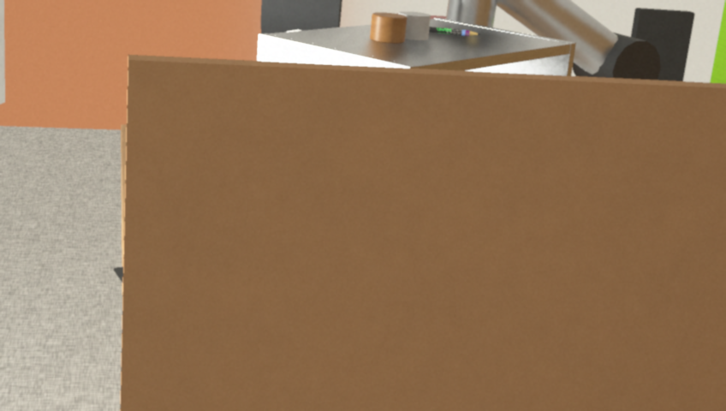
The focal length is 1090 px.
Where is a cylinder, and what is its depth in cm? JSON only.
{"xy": [417, 25], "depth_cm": 133.0}
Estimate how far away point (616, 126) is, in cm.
82.9
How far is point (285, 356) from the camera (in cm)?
83.0
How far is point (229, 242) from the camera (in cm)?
79.3
